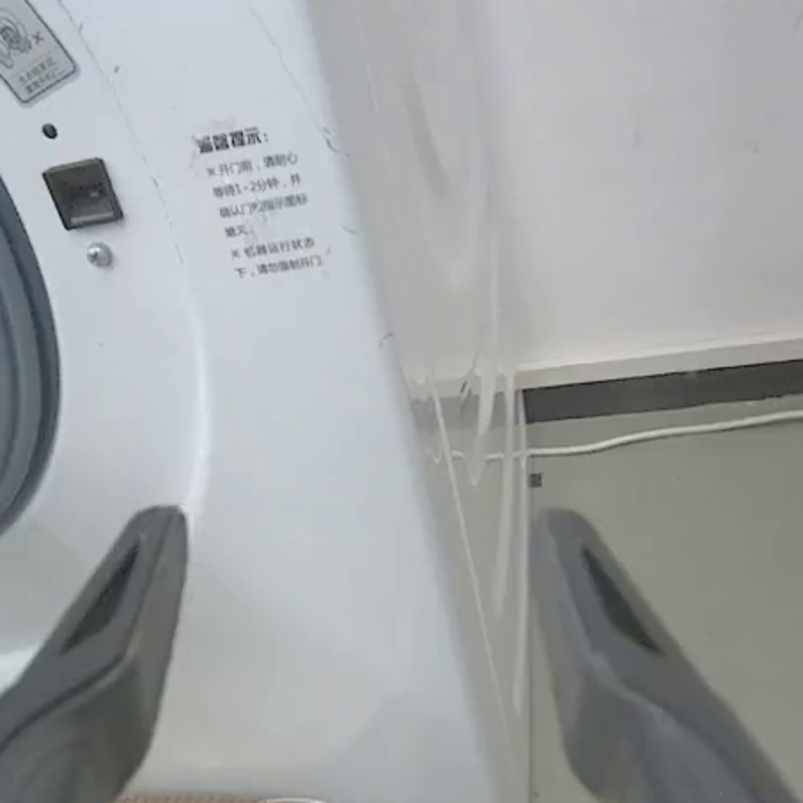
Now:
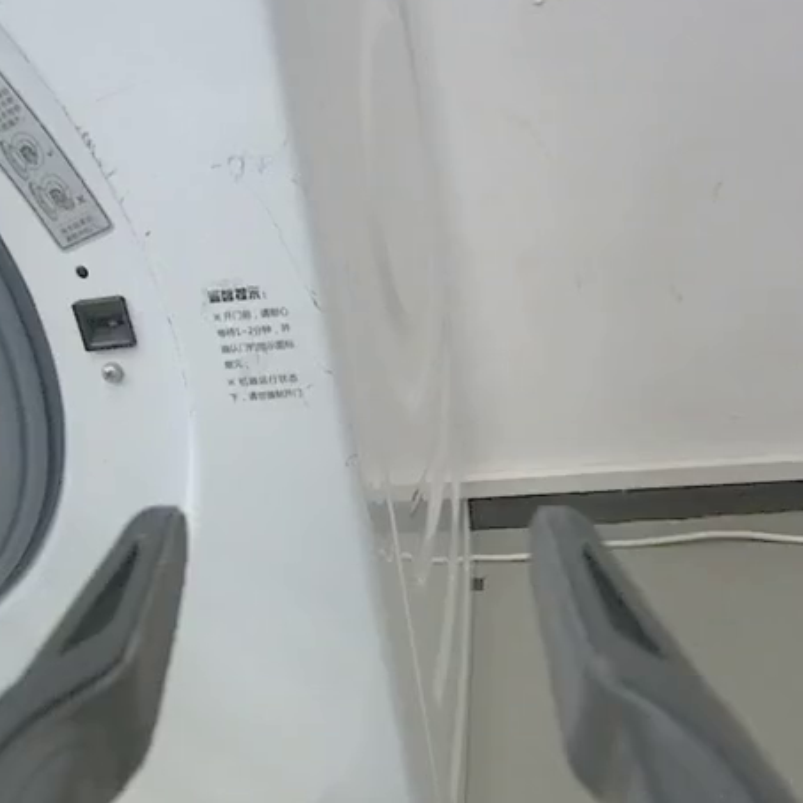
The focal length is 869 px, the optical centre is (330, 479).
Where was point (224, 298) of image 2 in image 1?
[217, 146]
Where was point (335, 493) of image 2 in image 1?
[369, 382]
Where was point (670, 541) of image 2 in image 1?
[747, 424]
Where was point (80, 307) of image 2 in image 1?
[53, 176]
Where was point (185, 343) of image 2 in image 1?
[176, 209]
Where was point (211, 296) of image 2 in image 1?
[203, 145]
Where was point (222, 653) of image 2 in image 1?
[253, 571]
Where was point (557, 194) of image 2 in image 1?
[613, 35]
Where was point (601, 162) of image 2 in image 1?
out of view
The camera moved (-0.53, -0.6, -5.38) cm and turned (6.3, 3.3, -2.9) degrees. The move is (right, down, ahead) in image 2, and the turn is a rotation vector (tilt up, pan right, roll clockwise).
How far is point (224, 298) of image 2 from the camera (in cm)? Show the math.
In image 1: (217, 146)
Lens distortion: small
Without the rotation = (217, 146) rotated by (-6.3, -3.3, 2.9) degrees = (185, 243)
Shift in y = 243 − 298 = -55 px
Pixels from centre = 243 − 479 = -236 px
Depth = (focal length × move down − pixels from centre × move ahead) ÷ shift = (869 × (-0.6) − (-236) × (-5.38)) ÷ (-55) = (-521.4 − 1269.68) ÷ (-55) = -1791.08 ÷ (-55) = 32.6 cm
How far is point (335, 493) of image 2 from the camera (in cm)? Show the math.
In image 1: (369, 382)
Lens distortion: small
Without the rotation = (369, 382) rotated by (-6.3, -3.3, 2.9) degrees = (321, 479)
Shift in x = 321 − 335 = -14 px
Pixels from centre = 321 − 330 = -9 px
Depth = (focal length × move right − pixels from centre × move ahead) ÷ shift = (869 × (-0.53) − (-9) × (-5.38)) ÷ (-14) = (-460.57 − 48.42) ÷ (-14) = -508.99 ÷ (-14) = 36.4 cm
